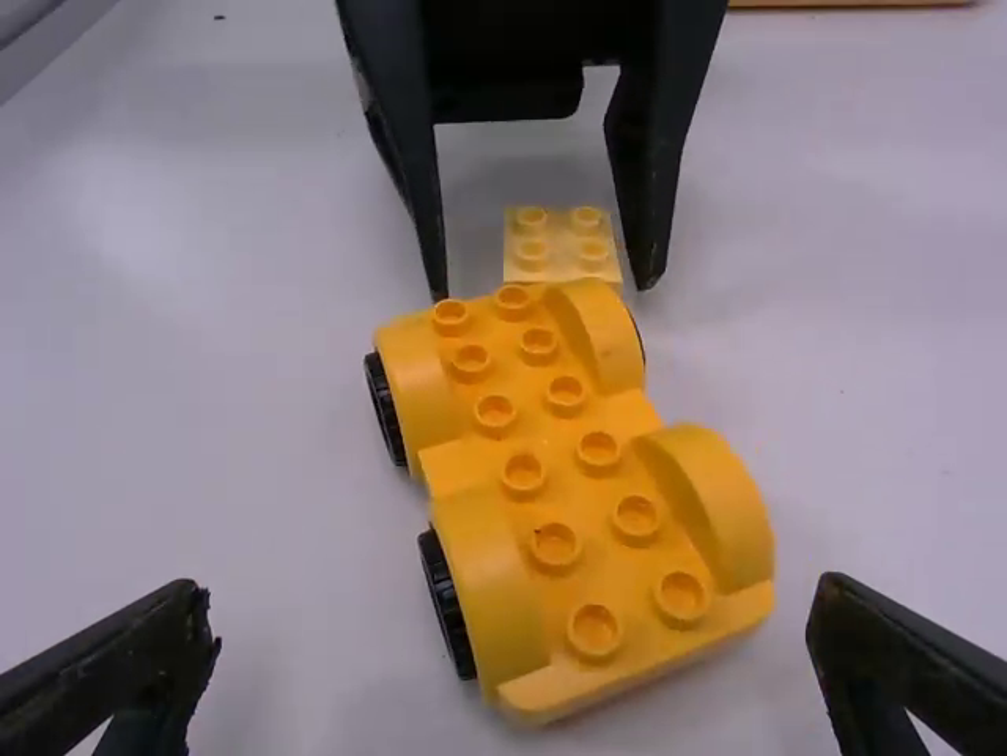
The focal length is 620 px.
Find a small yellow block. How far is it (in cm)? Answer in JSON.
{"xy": [551, 244], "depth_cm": 17.4}
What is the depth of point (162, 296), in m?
0.19
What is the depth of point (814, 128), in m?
0.27
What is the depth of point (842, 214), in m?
0.22
